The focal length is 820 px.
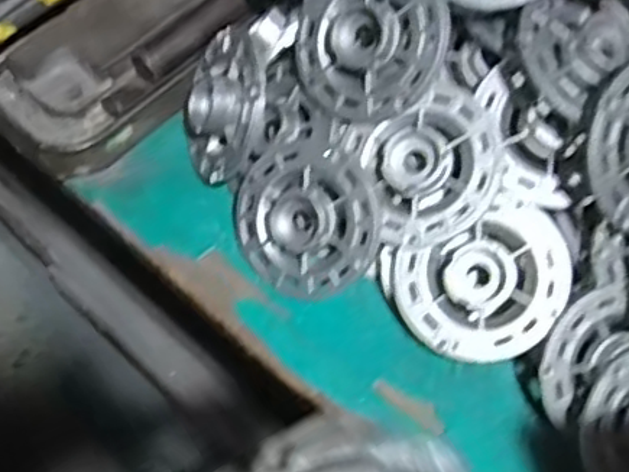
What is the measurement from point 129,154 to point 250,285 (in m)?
0.151

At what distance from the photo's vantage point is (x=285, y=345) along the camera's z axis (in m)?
0.576

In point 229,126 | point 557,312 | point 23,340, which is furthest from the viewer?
point 23,340

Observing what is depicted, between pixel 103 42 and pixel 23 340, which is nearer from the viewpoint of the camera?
pixel 103 42

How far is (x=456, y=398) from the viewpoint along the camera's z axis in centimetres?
56.2

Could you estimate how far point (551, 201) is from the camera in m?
0.548

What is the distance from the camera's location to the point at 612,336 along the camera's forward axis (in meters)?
0.545

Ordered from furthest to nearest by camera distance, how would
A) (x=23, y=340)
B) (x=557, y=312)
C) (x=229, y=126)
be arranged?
(x=23, y=340) → (x=229, y=126) → (x=557, y=312)

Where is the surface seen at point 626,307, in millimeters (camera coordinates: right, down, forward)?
(205, 48, 546)

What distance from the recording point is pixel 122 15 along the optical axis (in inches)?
24.86

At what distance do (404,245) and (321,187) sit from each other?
0.073m

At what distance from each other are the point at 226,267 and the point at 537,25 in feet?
0.881

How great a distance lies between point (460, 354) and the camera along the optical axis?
0.548 metres

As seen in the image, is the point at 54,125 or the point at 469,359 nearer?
the point at 469,359

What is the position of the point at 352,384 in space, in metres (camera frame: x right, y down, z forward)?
(0.025, 0.102, 0.561)

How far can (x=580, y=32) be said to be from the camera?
53.8cm

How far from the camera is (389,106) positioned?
0.558m

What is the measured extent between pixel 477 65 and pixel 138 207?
271mm

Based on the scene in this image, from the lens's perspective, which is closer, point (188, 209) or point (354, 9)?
point (354, 9)

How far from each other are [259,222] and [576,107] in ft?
0.737

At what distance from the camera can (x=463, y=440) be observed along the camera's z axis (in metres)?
0.555

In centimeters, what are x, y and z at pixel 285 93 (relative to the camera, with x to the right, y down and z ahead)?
(-2.3, -10.8, 62.9)

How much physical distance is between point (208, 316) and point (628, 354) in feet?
0.928
